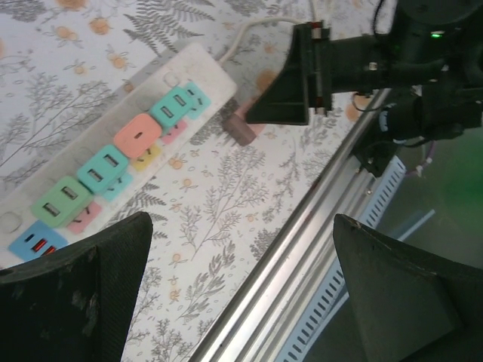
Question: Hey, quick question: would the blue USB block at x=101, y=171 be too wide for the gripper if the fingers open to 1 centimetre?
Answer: yes

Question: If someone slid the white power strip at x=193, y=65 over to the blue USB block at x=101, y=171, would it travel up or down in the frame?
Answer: down

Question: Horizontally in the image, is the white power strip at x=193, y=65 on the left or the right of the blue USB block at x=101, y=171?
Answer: right

